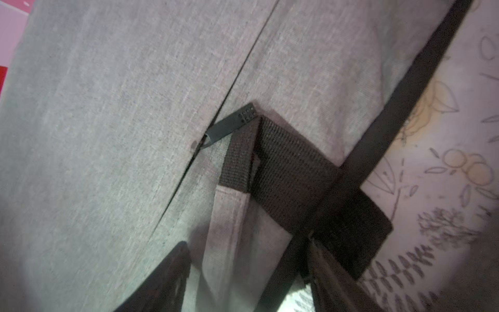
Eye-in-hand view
**Question:** Which direction and how far sideways to align the fingertips with the laptop bag at <108, 134>? Roughly is fine.
**Answer:** left: 9 centimeters

**Question:** If we only count the gripper's forward direction, how far is the laptop bag at <108, 134> from the fingertips? Roughly is fine.
**Answer:** 4 centimeters

